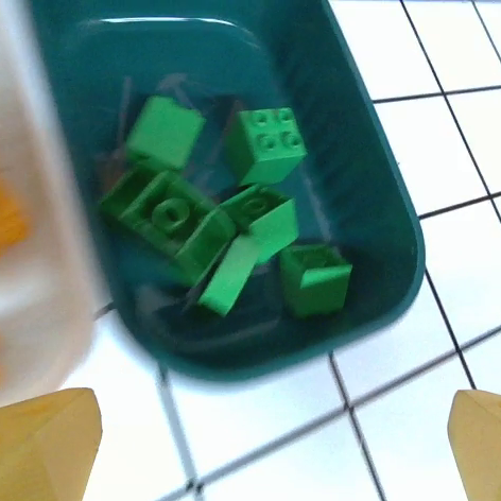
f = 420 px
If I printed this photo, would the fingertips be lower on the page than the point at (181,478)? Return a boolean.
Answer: False.
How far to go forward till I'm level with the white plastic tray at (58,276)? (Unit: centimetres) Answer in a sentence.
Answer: Along the tool axis, the white plastic tray at (58,276) sits beyond the tool tip by 11.4 centimetres.
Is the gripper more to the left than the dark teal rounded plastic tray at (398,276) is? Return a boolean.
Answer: True
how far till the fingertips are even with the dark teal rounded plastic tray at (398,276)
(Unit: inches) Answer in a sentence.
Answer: The fingertips would draw even with the dark teal rounded plastic tray at (398,276) after a forward move of 5.1 inches.
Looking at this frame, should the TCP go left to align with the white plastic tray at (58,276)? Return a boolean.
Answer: True
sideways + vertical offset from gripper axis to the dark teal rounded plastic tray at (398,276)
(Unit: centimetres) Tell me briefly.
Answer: Move the gripper 6.8 centimetres right and 3.7 centimetres down.
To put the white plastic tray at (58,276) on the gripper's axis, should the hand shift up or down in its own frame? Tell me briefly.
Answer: Move down.
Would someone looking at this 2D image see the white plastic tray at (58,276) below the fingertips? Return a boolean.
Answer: False.
